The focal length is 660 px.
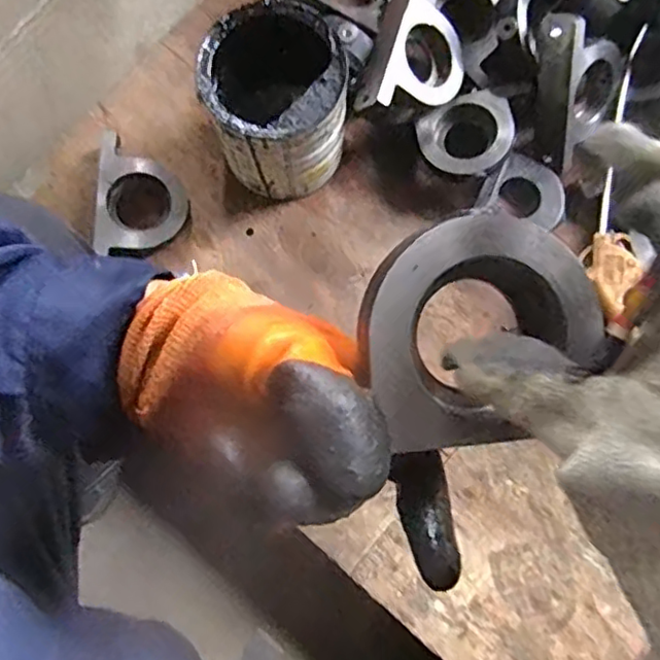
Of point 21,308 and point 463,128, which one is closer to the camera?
point 21,308

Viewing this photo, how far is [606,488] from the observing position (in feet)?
0.638

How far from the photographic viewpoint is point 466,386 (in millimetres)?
236

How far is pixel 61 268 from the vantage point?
0.913 ft

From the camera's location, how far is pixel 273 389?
235 millimetres

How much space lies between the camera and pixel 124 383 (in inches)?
10.65

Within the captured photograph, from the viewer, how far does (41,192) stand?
0.702 metres

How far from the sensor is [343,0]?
72.9cm

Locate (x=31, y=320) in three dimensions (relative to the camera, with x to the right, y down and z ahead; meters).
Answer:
(-0.117, -0.004, 0.263)

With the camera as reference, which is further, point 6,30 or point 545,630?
point 6,30

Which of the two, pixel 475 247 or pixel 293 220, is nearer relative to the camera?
pixel 475 247

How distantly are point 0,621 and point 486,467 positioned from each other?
1.647ft

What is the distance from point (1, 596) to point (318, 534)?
1.408 feet

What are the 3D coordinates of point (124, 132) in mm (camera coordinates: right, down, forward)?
(-219, -212, 697)

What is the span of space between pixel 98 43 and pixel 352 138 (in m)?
0.411

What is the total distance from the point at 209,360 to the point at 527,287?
13.0 cm

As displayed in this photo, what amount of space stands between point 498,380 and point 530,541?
0.470m

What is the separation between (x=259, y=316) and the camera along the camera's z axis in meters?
0.251

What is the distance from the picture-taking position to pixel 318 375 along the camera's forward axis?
8.94 inches

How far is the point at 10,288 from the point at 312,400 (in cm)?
13.4

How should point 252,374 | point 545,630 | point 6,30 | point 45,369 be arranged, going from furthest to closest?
point 6,30 > point 545,630 > point 45,369 > point 252,374

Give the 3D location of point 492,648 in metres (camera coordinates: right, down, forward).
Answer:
(0.150, 0.290, 0.625)

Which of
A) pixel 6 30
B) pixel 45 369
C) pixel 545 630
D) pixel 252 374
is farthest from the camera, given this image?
pixel 6 30
